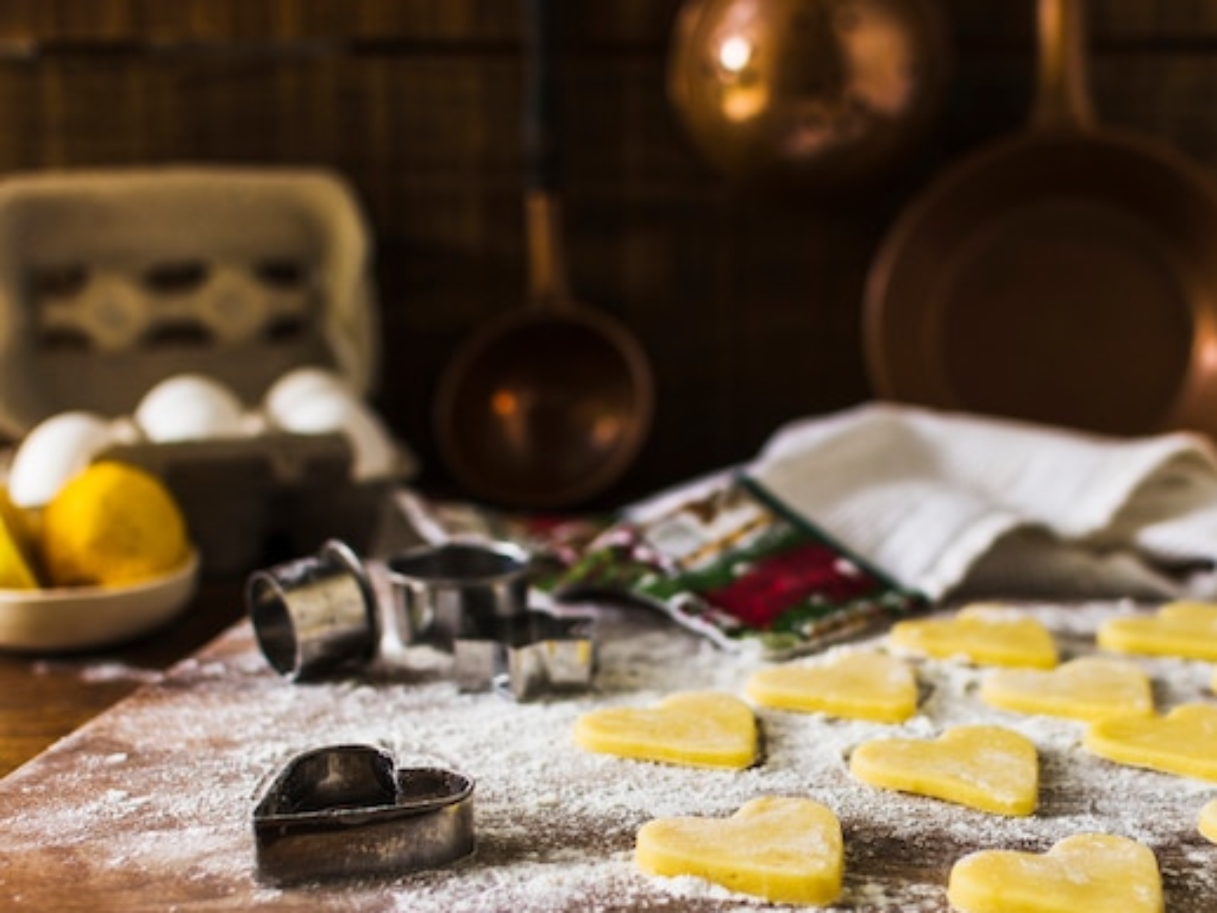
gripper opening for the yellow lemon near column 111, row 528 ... 56 millimetres
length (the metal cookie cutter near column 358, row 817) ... 67 millimetres
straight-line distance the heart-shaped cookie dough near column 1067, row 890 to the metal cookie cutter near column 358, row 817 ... 214 millimetres
